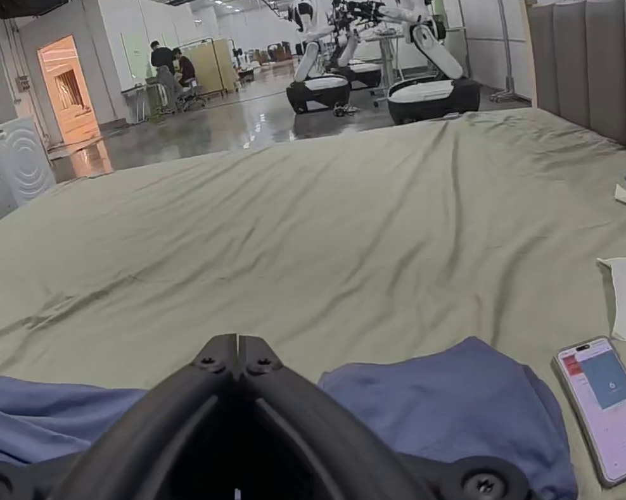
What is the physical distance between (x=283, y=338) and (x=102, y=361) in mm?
227

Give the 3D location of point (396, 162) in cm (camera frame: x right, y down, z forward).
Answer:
(20.8, -20.4, 84.8)

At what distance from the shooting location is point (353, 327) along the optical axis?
1.350 feet

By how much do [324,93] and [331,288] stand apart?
148.05 inches

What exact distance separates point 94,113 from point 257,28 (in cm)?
409.8

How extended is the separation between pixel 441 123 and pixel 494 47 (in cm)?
296.1

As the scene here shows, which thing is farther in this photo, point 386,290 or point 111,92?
point 111,92

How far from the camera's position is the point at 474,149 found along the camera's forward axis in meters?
0.833

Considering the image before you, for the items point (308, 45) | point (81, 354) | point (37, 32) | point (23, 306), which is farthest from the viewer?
point (37, 32)

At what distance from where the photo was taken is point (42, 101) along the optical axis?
5.955 meters

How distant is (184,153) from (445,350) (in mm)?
3887

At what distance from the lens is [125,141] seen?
5130mm

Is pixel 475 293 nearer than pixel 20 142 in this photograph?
Yes

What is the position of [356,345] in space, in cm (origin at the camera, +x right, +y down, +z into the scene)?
(4.9, 10.4, 38.7)

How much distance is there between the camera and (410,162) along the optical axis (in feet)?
2.728

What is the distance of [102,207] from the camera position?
2.944ft

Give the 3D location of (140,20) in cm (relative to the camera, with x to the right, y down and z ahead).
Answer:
(-373.3, -517.2, 632.1)

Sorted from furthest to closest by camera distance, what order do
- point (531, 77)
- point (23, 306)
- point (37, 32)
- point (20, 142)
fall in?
point (37, 32) → point (20, 142) → point (531, 77) → point (23, 306)

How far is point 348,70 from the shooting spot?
15.103 feet

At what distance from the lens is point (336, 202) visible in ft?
2.305

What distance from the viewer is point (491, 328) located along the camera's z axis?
37.0 cm

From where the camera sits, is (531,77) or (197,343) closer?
(197,343)

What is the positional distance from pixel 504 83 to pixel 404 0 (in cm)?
156.7
